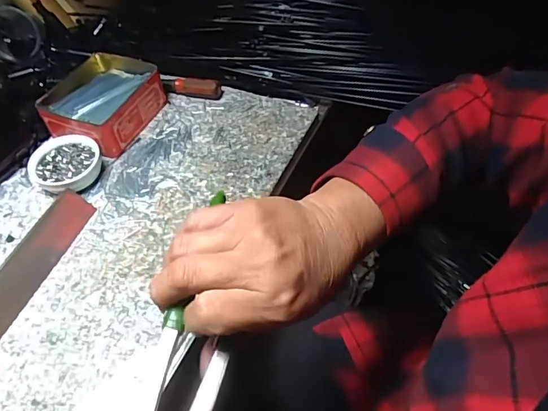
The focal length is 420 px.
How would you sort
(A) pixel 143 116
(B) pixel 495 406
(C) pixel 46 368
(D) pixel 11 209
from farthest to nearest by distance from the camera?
(A) pixel 143 116 > (D) pixel 11 209 > (C) pixel 46 368 > (B) pixel 495 406

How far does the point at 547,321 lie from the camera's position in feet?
0.73

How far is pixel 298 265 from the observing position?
8.97 inches

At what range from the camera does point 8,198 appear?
444mm

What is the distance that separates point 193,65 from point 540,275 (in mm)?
462

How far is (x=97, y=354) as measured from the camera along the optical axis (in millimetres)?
335

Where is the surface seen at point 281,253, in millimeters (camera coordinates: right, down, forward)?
(4, 25, 224)

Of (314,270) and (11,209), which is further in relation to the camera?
(11,209)

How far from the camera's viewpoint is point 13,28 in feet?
2.02

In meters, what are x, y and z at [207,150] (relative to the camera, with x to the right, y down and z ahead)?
(-0.077, -0.063, 0.483)

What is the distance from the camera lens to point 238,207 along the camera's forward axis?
9.63 inches

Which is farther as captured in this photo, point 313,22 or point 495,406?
point 313,22

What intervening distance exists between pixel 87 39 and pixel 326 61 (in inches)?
14.44

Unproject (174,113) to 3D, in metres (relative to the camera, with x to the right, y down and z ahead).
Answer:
(-0.126, -0.115, 0.528)

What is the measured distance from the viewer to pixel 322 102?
555 millimetres

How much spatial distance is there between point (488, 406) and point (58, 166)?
0.44m

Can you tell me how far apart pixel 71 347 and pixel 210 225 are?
0.20 meters

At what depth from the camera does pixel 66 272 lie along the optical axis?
0.39 m

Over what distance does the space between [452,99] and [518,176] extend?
0.246ft

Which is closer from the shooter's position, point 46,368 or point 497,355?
point 497,355

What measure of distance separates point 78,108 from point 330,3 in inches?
13.36

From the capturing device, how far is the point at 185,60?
0.54 meters

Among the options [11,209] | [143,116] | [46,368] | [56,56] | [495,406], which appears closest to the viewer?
[495,406]
